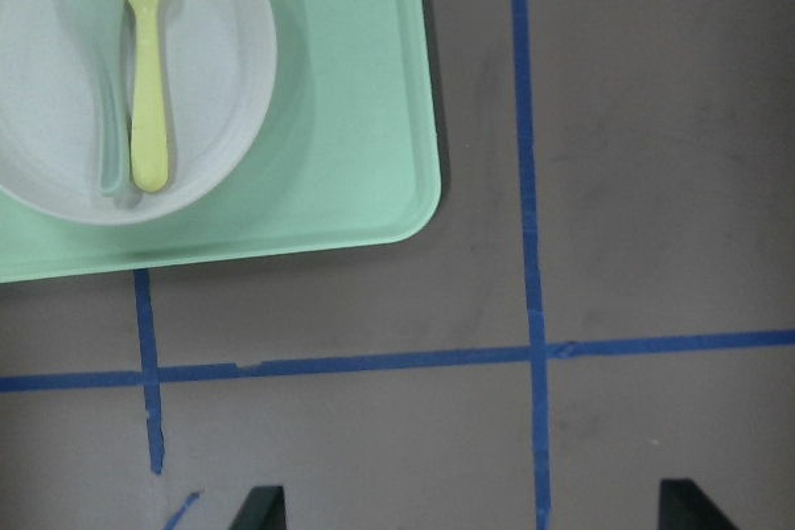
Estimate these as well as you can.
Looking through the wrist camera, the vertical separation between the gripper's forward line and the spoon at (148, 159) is 106 mm up.
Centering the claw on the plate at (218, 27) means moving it 136 mm to the left and 184 mm up.
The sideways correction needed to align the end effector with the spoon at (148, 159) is 176 mm to the left.
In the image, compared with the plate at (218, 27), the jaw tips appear lower.
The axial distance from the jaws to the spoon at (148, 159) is 211 mm.
